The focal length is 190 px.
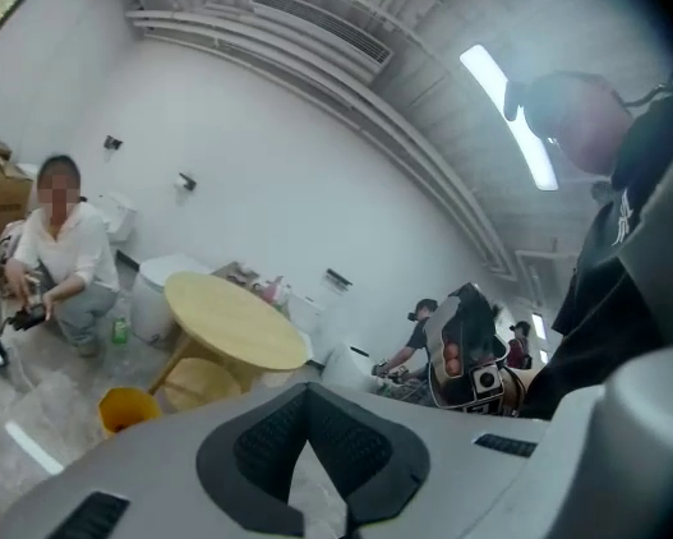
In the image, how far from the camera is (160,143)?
1247mm

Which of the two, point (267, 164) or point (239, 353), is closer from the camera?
point (239, 353)

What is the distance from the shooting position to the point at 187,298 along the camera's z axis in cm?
48.6

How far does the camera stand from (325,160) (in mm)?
1803

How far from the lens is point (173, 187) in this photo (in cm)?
137.2

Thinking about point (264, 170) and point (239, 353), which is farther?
point (264, 170)

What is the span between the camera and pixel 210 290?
64.8 cm

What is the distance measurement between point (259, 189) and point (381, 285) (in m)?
1.61

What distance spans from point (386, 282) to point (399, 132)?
155.3 centimetres

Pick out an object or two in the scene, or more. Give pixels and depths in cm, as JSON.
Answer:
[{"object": "round wooden table", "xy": [235, 317], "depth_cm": 60.0}]

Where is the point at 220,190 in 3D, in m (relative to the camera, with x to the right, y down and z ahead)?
(-1.044, -0.751, 1.534)

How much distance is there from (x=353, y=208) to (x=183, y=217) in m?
1.67

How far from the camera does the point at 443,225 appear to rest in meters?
2.36

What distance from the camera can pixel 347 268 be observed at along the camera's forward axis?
6.680 ft

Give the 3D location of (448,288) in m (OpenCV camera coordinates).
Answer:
(1.560, 0.234, 2.539)

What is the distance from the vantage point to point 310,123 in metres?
1.70

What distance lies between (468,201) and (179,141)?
292.1cm

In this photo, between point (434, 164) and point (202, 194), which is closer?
point (202, 194)
